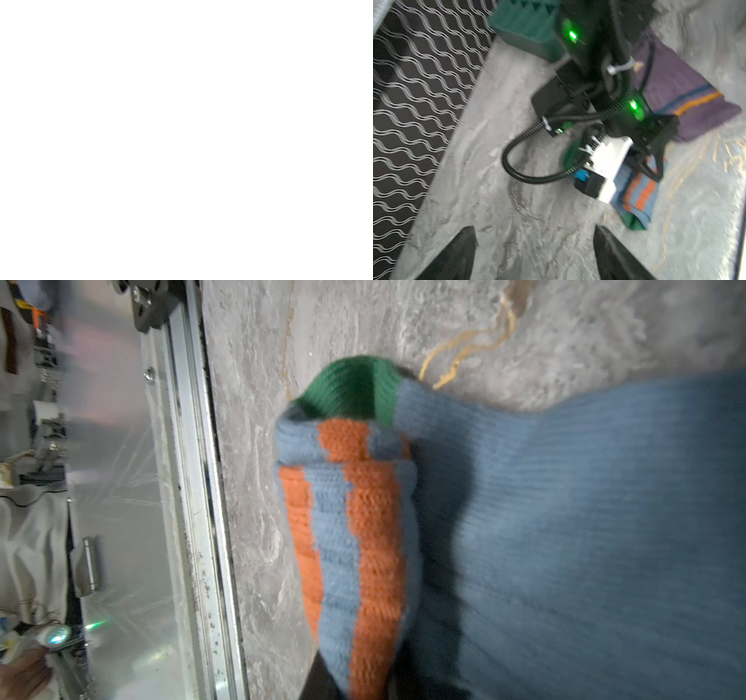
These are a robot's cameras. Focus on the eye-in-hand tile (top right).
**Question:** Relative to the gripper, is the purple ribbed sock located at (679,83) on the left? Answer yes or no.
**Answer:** No.

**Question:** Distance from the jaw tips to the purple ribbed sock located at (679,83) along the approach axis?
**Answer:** Approximately 263 millimetres.

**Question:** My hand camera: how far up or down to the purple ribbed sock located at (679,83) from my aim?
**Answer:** Up by 32 millimetres.

